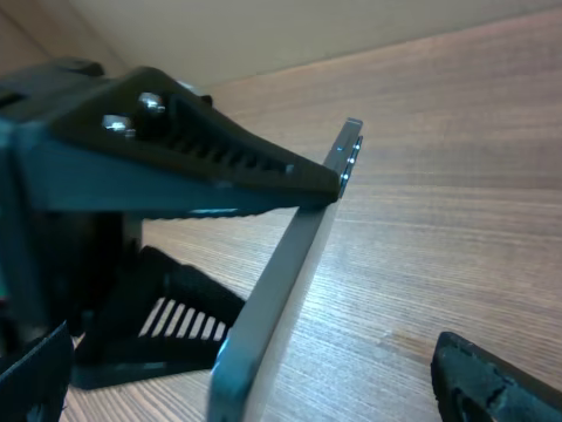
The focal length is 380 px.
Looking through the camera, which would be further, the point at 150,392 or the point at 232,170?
the point at 150,392

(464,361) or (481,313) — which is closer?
(464,361)

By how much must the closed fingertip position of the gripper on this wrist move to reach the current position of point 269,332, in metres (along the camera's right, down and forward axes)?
(0.005, -0.012, -0.024)

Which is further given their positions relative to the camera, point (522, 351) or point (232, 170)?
point (522, 351)

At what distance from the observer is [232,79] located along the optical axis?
0.742 metres

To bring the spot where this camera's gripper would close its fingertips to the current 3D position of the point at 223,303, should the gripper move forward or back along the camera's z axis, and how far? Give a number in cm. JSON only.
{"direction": "forward", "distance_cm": 6.6}

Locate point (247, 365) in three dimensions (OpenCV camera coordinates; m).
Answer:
(-0.006, 0.027, 0.065)

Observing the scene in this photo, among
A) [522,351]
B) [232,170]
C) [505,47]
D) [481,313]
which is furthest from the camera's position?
[505,47]

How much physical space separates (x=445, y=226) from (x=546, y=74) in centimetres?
18.2

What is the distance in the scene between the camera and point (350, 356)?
0.308 metres

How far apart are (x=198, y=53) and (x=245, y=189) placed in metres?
0.706

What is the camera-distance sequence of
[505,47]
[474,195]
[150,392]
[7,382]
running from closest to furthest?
1. [7,382]
2. [474,195]
3. [150,392]
4. [505,47]

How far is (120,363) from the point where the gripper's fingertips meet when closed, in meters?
0.063

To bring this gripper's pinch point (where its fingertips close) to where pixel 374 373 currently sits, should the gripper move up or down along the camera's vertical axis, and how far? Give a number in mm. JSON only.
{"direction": "down", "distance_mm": 88}

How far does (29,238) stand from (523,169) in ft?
1.170

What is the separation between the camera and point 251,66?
2.261 ft

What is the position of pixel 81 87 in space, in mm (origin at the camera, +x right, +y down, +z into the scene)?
(-55, -34, 100)

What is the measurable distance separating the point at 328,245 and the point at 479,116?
0.634 ft

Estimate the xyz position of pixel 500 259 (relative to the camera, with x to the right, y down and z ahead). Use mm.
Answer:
(163, 36, 295)

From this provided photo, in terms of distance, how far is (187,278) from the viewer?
0.167 metres

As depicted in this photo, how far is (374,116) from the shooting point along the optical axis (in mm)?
464

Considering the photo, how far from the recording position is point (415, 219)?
0.352m

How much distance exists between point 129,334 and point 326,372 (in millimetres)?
212

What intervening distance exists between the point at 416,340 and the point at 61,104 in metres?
0.282

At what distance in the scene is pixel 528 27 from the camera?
418 mm

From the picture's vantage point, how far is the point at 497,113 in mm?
374

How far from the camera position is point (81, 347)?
129mm
